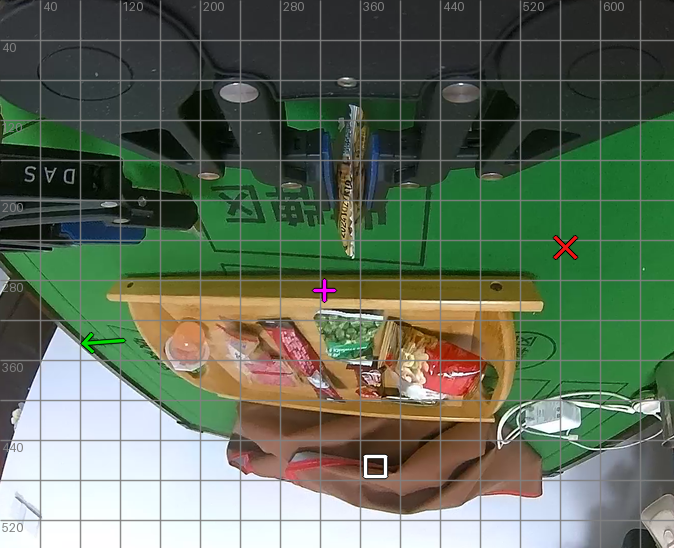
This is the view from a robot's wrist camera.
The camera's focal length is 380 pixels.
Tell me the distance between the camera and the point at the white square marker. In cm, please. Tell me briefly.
It's 41.5cm away.
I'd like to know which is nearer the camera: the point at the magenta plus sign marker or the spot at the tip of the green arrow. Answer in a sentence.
The point at the magenta plus sign marker is the nearer one.
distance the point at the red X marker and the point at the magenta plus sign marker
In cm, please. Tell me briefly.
Somewhere around 16.6cm.
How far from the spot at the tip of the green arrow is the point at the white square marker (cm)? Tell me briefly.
My estimate is 53.1cm.
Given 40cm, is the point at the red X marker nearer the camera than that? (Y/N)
Y.
